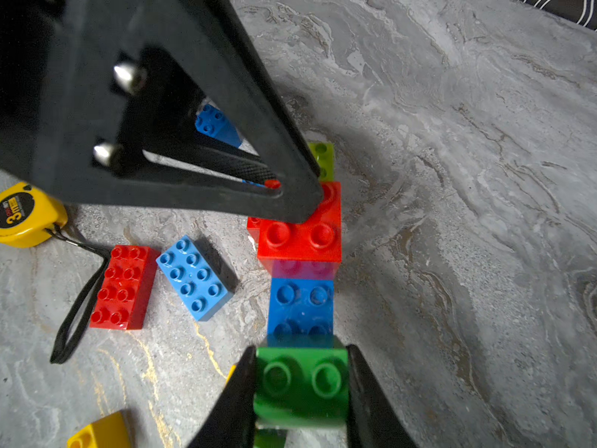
Work out which of point <429, 268> and point <440, 397> is closer to the camera.
point <440, 397>

If I drew a straight line from point <327, 190> to point <16, 323>, how long would it be in cm? Digits only.
30.1

Identify the one closer to the camera: point <16, 323> or point <512, 110>.
point <16, 323>

How far off is point <96, 269> from whoever took this picture in cm? Digits only.
22.9

how far point <96, 269> from point <490, 273>
Use cm. Digits only.
34.9

Tell me the distance from the viewpoint to point <327, 190>. Use cm. Digits only.
10.2

